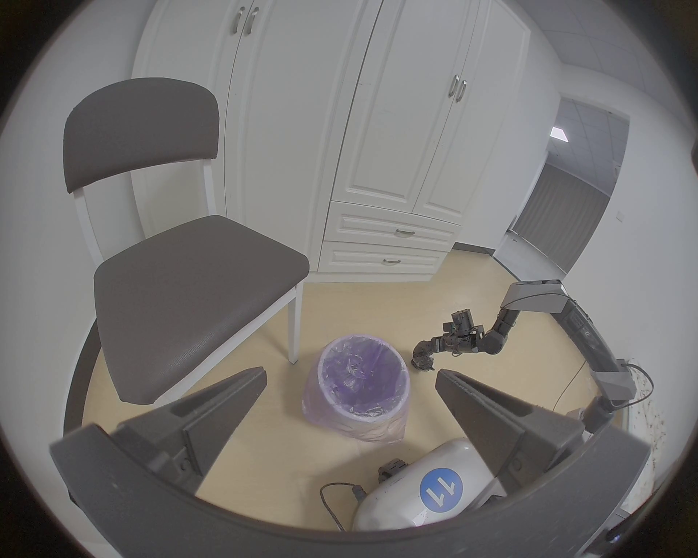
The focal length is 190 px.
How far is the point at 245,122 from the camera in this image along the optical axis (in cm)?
44.0

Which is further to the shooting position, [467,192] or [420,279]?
[420,279]

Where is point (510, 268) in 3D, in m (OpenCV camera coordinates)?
(2.212, -0.158, 2.077)

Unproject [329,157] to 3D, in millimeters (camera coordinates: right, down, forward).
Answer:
(-67, -438, 598)

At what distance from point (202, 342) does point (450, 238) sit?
119.6 cm

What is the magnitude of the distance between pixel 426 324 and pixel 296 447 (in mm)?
809

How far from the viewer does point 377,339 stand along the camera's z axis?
0.507m

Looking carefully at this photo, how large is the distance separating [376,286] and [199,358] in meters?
0.974

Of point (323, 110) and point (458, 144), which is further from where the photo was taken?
point (458, 144)

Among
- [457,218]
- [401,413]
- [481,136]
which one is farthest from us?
[457,218]

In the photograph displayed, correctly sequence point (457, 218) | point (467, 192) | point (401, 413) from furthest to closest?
point (457, 218)
point (467, 192)
point (401, 413)

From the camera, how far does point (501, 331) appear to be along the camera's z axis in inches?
14.78

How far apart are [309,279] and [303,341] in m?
0.357

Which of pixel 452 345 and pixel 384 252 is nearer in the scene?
pixel 452 345

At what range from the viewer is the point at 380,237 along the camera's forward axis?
89.3cm

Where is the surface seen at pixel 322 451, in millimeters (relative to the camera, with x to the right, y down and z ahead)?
(-76, 499, 428)

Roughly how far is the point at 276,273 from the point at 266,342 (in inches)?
18.20

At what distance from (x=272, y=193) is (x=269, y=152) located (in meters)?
0.145

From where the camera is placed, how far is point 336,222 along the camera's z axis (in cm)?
78.2

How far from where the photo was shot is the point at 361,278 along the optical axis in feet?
3.483

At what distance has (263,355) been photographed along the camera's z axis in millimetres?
623

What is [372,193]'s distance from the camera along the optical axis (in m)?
0.735

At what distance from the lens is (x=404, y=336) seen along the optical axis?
84.2 centimetres
